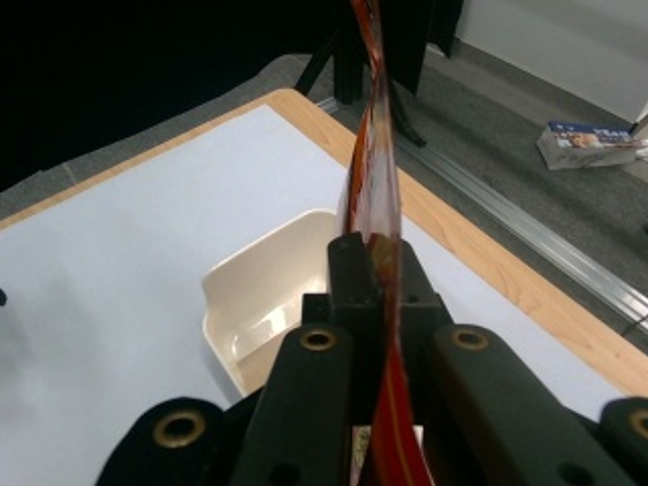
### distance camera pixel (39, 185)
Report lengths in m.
1.26 m

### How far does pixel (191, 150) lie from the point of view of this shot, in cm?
56 cm

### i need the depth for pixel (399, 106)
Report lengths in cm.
151 cm

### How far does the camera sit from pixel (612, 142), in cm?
135 cm

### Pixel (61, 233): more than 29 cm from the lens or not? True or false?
True

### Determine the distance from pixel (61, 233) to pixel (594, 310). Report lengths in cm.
119 cm

